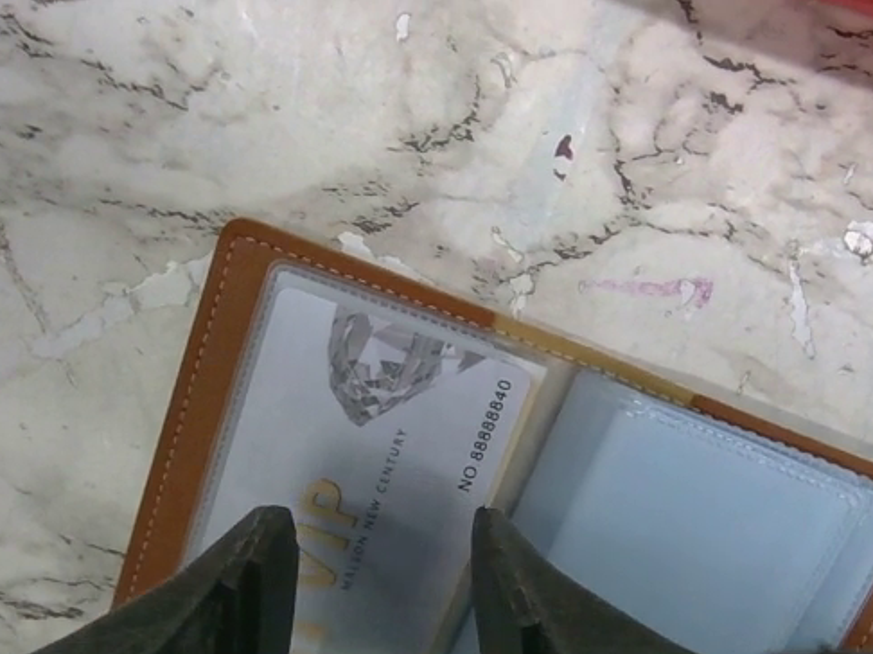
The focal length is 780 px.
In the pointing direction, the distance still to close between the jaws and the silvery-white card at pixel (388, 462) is 0.018 meters.
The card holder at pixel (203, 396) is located 0.052 meters from the end effector's fingertips.
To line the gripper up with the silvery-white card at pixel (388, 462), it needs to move 0.001 meters to the right.
